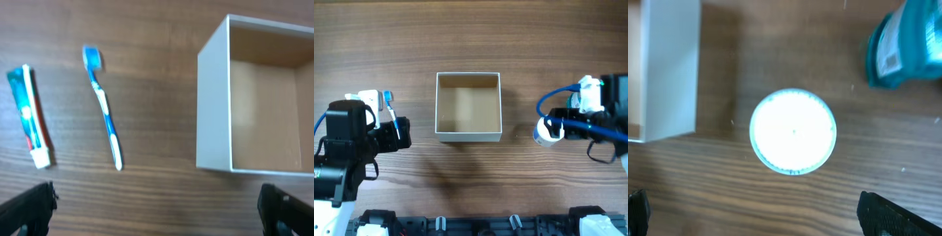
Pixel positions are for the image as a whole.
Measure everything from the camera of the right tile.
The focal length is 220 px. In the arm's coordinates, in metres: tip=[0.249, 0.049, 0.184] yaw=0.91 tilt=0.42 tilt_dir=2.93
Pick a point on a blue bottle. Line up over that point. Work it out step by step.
Blue bottle: at (922, 44)
Spot straight below the gripper: (788, 140)
Offset right in the picture ≈ 0.094 m
Offset up in the picture ≈ 0.082 m
Picture right, in the arm's axes = (cos(yaw), sin(yaw)) = (cos(0.91), sin(0.91)) = (0.614, 0.790)
Picture up, in the arm's axes = (-sin(yaw), cos(yaw)) = (-0.790, 0.614)
Move = offset right × picture right + offset up × picture up = 0.094 × (0.614, 0.790) + 0.082 × (-0.790, 0.614) = (-0.007, 0.125) m
Target = tip + move = (0.249, 0.049) + (-0.007, 0.125) = (0.242, 0.174) m
Length of the move = √((-0.007)² + 0.125²) = 0.125 m
Lined up already (within 0.02 m)? 0.125 ≥ 0.02, so no
